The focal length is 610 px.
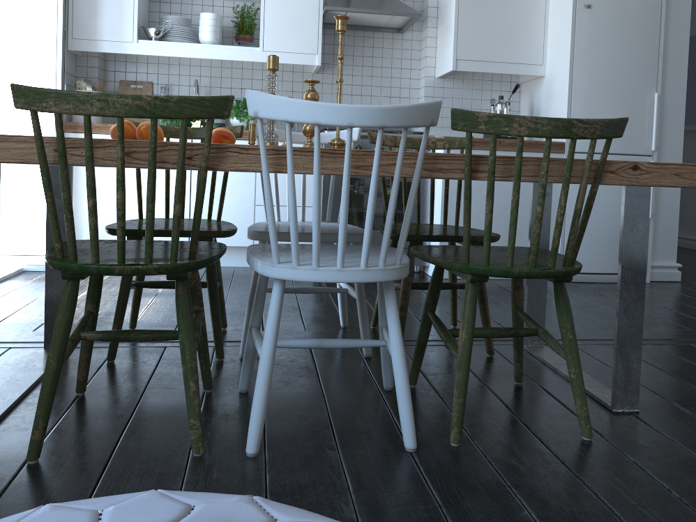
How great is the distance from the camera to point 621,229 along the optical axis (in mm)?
1749

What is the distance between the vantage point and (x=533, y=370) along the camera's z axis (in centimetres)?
217

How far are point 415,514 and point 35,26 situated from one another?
1353 cm

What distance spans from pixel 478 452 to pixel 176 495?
106 cm

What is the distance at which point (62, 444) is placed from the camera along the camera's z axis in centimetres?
150

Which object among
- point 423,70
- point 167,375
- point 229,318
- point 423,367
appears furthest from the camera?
point 423,70

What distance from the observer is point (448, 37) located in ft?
13.0

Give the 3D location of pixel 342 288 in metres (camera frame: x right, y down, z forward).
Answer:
(-0.02, 0.10, 2.38)

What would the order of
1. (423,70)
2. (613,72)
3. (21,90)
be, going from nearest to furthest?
1. (21,90)
2. (613,72)
3. (423,70)

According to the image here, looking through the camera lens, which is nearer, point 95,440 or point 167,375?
point 95,440

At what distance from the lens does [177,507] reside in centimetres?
60

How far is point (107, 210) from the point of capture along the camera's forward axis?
3757 mm

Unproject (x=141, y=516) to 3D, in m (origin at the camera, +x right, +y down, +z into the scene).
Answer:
(-0.18, 0.23, 0.58)

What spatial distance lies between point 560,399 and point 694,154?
4.97m

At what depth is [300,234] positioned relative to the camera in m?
2.13

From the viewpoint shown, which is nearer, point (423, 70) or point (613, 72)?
point (613, 72)

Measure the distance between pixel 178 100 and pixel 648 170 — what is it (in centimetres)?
118

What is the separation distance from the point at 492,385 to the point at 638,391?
1.38ft

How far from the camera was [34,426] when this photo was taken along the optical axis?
141 cm

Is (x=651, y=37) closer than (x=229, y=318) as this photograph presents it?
No

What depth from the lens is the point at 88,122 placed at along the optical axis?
1.27 meters

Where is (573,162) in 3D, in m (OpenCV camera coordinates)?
(0.57, -0.25, 1.53)

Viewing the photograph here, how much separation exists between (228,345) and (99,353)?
0.44 m
